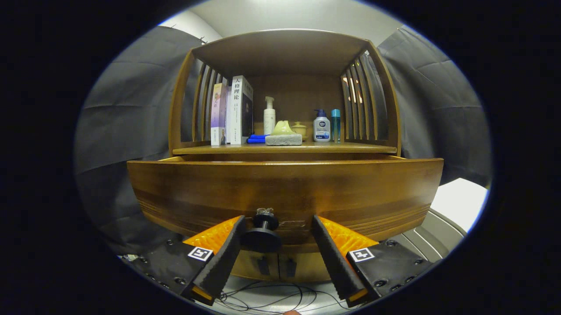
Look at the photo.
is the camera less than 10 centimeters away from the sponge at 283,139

No

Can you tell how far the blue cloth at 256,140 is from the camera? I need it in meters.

0.430 meters

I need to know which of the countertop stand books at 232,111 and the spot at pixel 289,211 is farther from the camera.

The countertop stand books at 232,111

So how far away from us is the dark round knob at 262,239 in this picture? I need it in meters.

0.114 meters

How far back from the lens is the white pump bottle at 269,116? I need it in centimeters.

47.9 centimeters

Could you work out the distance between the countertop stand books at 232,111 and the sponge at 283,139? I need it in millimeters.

238 millimeters

